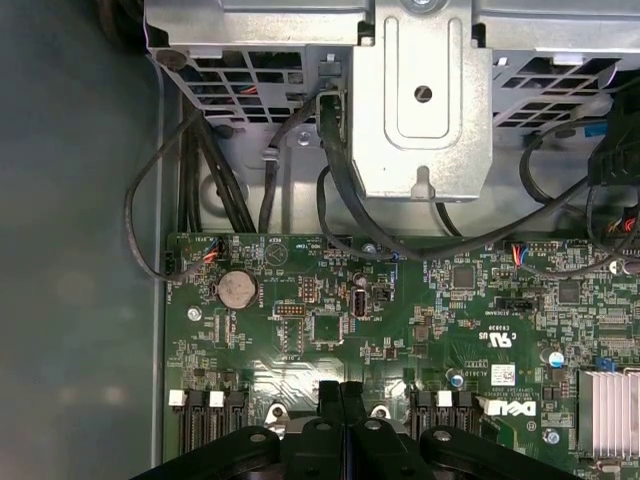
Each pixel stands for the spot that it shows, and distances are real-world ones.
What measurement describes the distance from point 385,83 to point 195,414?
184mm

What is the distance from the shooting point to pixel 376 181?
0.135 metres

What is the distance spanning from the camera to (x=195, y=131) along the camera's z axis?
0.726 feet

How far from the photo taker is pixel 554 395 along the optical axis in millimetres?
212

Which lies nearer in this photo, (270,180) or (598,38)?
(598,38)

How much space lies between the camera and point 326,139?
0.149 meters

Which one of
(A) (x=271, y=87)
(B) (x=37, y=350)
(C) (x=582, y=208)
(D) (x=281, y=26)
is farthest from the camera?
(C) (x=582, y=208)

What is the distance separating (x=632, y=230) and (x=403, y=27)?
6.58 inches

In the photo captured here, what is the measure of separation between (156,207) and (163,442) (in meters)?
0.126

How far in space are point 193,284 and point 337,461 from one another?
5.85 inches

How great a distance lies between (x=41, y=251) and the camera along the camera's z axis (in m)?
0.117

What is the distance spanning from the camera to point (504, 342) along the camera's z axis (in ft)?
0.704

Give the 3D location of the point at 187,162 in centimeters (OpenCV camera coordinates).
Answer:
(-7.6, -4.8, 23.1)

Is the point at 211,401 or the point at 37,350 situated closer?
the point at 37,350

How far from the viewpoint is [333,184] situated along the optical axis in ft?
0.756

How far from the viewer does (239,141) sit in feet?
0.773

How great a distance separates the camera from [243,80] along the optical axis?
168 millimetres

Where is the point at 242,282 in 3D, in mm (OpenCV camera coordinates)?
(-40, 20, 210)

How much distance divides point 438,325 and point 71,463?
17.4cm

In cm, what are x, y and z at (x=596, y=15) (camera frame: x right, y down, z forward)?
(9.8, -8.0, 13.7)

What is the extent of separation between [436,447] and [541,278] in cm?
15.0

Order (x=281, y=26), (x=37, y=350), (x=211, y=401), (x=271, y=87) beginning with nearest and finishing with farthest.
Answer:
(x=37, y=350) < (x=281, y=26) < (x=271, y=87) < (x=211, y=401)

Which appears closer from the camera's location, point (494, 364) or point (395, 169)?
point (395, 169)
